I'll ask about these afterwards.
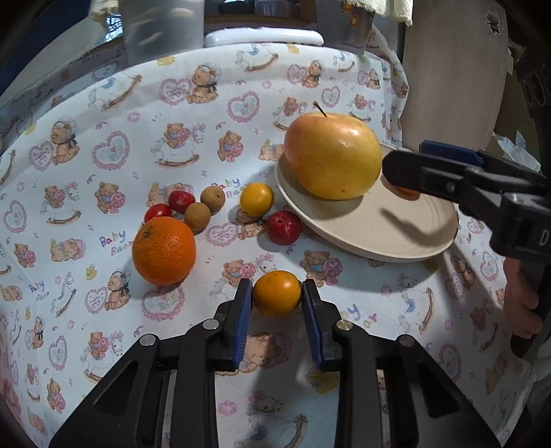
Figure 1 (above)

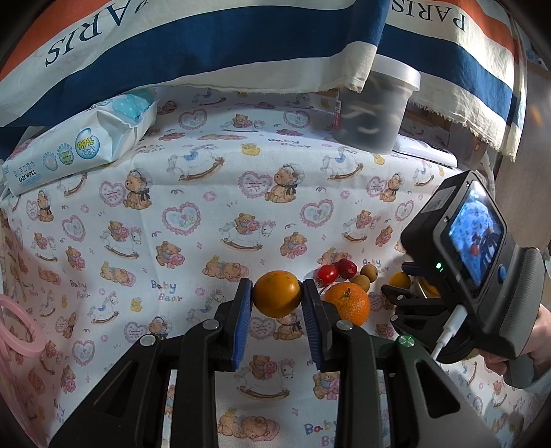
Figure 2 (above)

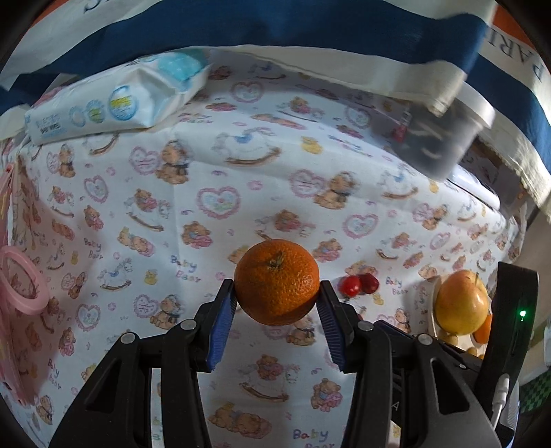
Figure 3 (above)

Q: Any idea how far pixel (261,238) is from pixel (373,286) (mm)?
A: 139
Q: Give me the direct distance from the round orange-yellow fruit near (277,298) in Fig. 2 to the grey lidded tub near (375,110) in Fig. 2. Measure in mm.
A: 199
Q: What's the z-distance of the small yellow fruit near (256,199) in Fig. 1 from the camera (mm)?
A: 173
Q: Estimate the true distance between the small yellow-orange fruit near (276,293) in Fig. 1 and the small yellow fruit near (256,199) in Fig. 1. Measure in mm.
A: 90
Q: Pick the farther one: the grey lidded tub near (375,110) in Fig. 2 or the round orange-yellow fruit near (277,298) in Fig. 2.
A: grey lidded tub
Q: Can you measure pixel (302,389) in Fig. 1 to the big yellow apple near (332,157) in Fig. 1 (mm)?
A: 156
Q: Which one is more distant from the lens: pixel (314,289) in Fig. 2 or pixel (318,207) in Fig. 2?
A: pixel (318,207) in Fig. 2
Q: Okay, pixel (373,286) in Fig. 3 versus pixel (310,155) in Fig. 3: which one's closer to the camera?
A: pixel (310,155) in Fig. 3
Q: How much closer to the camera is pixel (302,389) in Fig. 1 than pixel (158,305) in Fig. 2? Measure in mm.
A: 98
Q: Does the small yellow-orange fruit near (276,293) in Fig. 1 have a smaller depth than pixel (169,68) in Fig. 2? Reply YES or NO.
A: YES.
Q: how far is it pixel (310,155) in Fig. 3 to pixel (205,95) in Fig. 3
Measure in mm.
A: 148
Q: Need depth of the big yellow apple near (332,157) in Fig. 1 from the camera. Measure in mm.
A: 146
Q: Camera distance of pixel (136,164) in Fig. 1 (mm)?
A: 152
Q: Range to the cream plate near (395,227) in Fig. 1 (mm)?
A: 173
